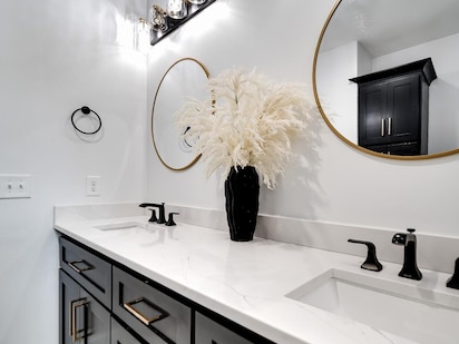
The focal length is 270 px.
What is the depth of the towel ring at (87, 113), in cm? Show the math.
Edges: (69, 120), (102, 120)
Actual size ≈ 19.6 cm
Size in pixels = 102 - 69 = 33 px
Distance from the camera = focal length · actual size / size in pixels = 270 · 19.6 / 33 = 160.4 cm
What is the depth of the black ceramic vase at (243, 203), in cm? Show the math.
Edges: (241, 166), (241, 241)
Actual size ≈ 30.6 cm
Size in pixels = 241 - 166 = 75 px
Distance from the camera = focal length · actual size / size in pixels = 270 · 30.6 / 75 = 110.2 cm
